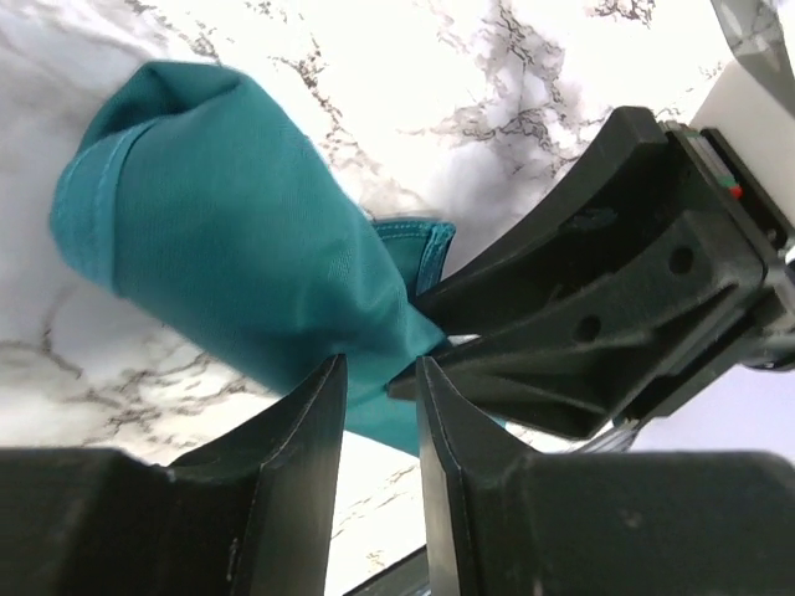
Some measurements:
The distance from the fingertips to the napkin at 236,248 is 5.6 centimetres.
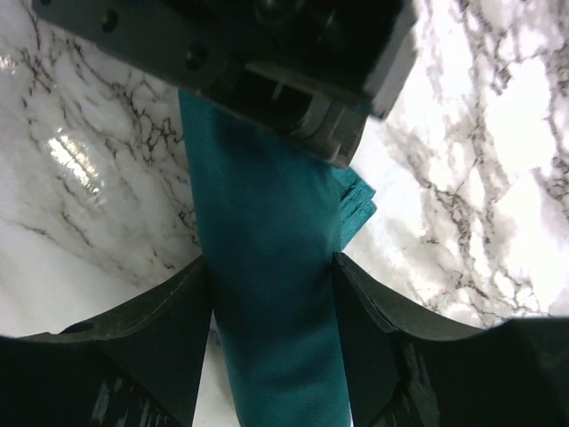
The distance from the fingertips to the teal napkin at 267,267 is 1.6 centimetres.
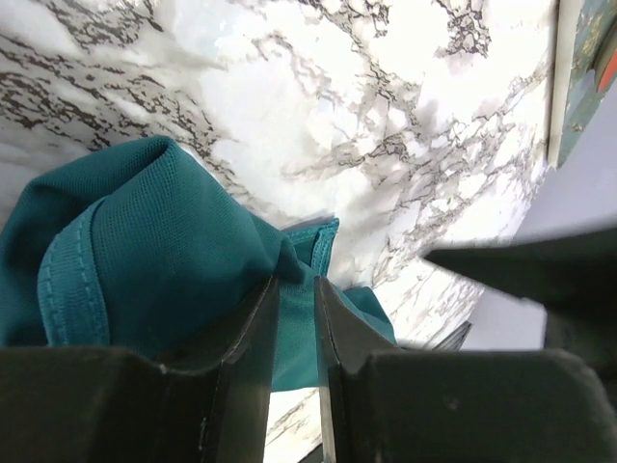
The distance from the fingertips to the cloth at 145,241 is 6.9 centimetres.
